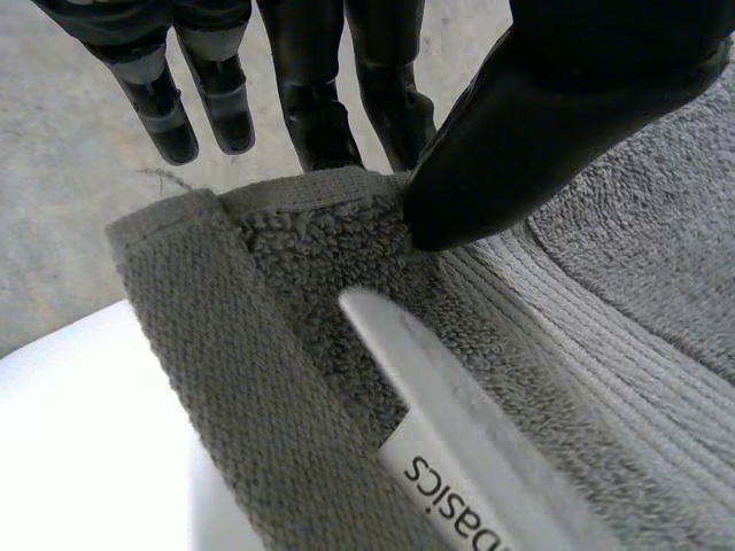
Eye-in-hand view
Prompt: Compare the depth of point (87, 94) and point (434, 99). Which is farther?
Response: point (434, 99)

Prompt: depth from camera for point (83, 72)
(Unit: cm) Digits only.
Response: 46.7

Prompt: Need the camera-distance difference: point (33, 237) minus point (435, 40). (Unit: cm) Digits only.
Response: -13.3

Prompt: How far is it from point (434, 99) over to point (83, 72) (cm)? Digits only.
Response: 43.4

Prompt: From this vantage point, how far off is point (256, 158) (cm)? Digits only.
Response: 56.5

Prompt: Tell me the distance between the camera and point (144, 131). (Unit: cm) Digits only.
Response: 50.5

